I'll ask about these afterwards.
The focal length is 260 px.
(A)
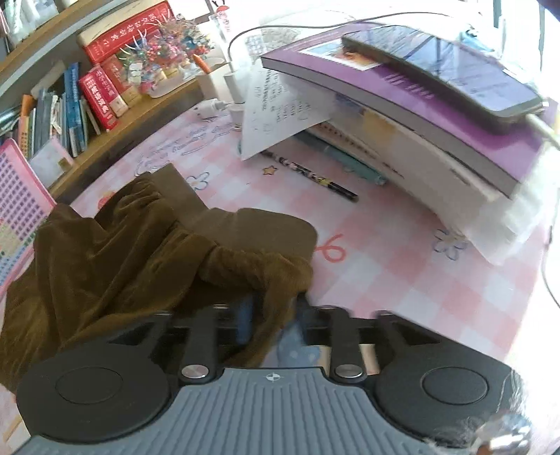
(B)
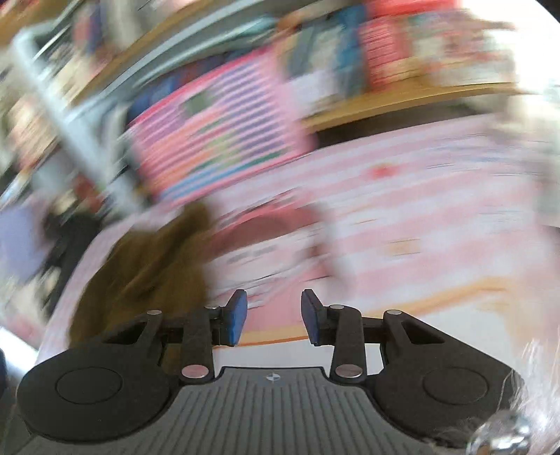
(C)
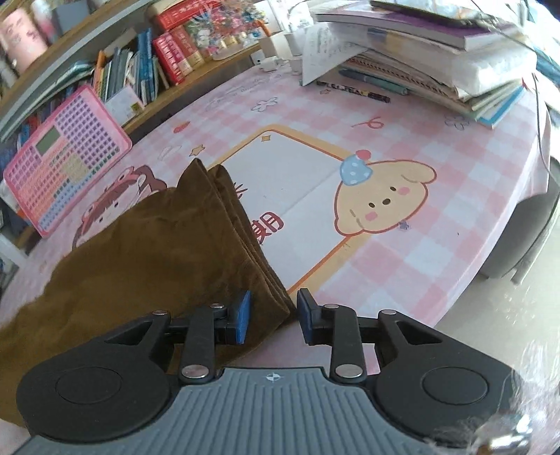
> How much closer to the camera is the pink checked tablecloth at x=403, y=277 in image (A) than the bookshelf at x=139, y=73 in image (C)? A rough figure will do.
0.33 metres
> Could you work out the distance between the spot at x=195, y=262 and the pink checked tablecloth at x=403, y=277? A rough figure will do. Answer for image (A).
0.14 metres
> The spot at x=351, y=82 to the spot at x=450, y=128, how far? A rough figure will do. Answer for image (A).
0.06 metres
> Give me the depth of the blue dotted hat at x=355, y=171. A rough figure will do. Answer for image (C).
0.22 metres
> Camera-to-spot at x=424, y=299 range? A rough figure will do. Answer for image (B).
0.19 metres
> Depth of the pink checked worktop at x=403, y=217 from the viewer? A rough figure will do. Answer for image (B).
0.26 metres
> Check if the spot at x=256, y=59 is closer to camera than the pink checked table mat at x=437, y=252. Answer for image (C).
no
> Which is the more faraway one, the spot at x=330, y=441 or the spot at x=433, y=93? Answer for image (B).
the spot at x=433, y=93
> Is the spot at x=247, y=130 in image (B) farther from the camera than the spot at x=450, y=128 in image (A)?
yes
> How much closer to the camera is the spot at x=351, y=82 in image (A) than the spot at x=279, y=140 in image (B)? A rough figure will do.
0.31 metres
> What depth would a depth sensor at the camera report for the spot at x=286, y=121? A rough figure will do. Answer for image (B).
0.42 metres
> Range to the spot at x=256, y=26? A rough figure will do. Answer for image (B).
0.32 metres
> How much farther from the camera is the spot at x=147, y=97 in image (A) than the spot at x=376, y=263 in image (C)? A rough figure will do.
0.34 metres
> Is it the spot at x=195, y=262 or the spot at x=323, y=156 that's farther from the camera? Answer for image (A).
the spot at x=323, y=156
